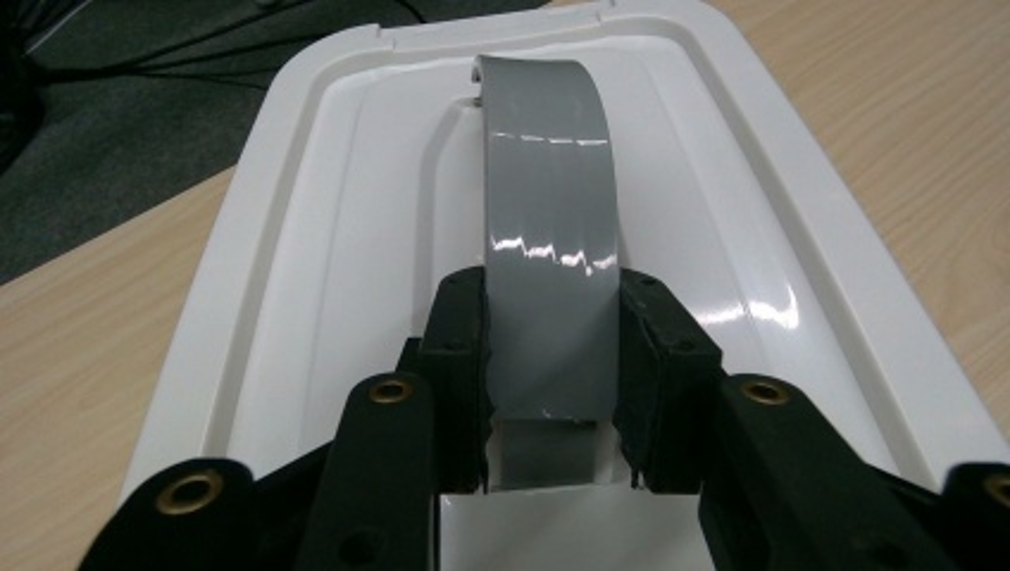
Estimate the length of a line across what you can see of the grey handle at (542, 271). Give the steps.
Actual size ≈ 2.7 cm
Opposite edges: (483, 272), (617, 270)
Size in pixels = √((617 − 483)² + (272 − 270)²) = 134 px
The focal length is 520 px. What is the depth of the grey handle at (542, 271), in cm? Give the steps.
Distance from the camera = focal length × actual size ÷ size in pixels = 520 × 2.7 ÷ 134 = 10.5 cm
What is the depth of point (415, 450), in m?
0.059
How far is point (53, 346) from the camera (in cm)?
31.3
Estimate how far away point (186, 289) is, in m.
0.325
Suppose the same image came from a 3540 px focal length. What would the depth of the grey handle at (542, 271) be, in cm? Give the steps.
Distance from the camera = focal length × actual size ÷ size in pixels = 3540 × 2.7 ÷ 134 = 71.3 cm
